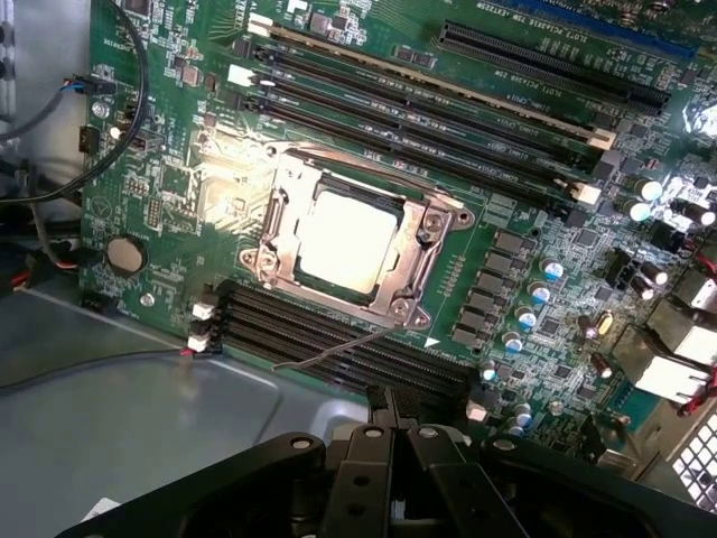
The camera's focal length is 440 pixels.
* **depth reading for the spot at pixel 573,271:** 20.1 cm.
* **depth reading for the cpu near 348,238:** 20.7 cm.
* **depth reading for the spot at pixel 108,472:** 17.3 cm.
